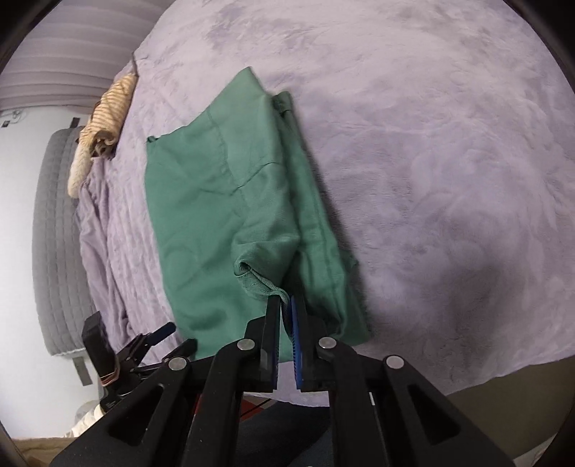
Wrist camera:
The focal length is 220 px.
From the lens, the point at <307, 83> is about 19.7 centimeters away.
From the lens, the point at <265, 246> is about 15.8 centimeters away.
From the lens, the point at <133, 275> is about 50.8 centimeters away.
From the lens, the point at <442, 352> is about 12.7 centimeters away.
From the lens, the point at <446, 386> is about 12.4 centimeters away.
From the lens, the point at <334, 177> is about 17.5 centimeters away.
